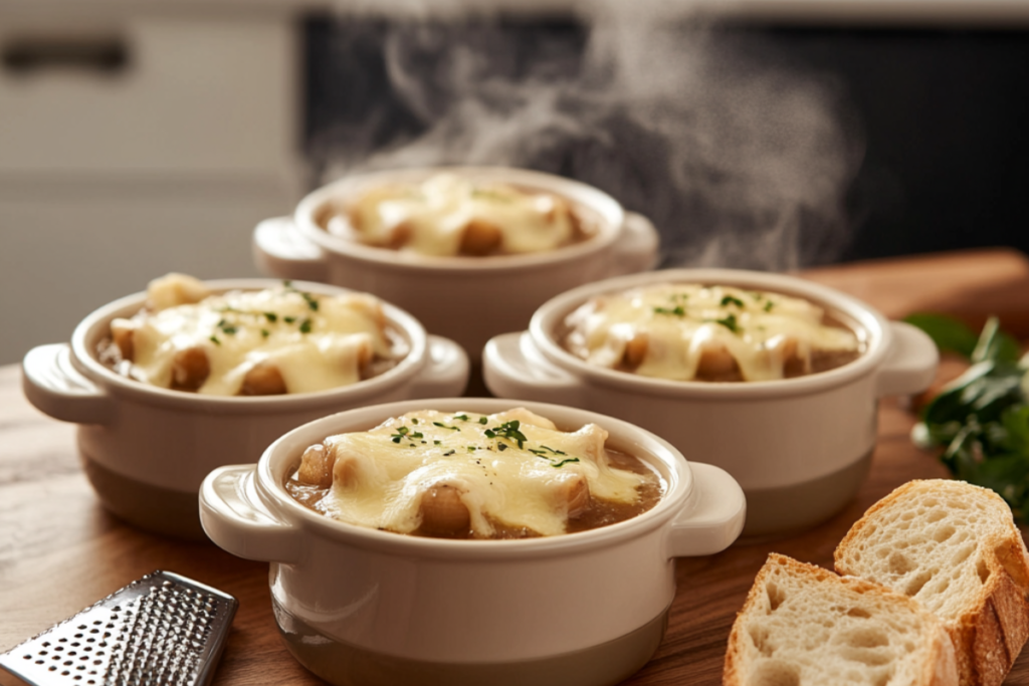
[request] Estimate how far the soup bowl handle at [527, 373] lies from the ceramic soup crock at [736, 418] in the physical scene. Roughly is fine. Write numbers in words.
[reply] Three inches.
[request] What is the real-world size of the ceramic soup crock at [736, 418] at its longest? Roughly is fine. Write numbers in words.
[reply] Six inches.
